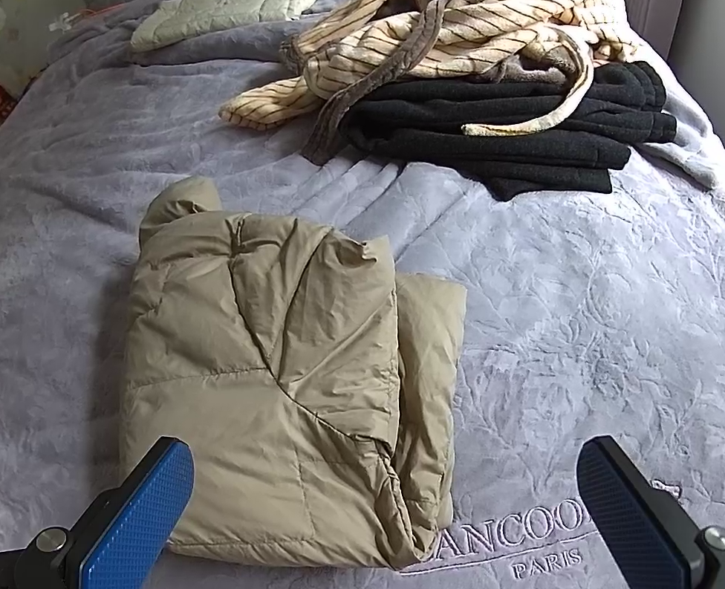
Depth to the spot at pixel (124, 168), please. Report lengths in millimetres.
719 millimetres
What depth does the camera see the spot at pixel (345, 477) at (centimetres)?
29.6 centimetres
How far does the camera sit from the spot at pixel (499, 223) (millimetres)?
510 millimetres
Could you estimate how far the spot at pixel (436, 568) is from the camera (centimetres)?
29.3 centimetres
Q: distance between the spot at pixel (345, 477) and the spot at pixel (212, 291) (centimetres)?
17.6 centimetres
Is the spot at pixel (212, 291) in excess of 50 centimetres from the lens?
no
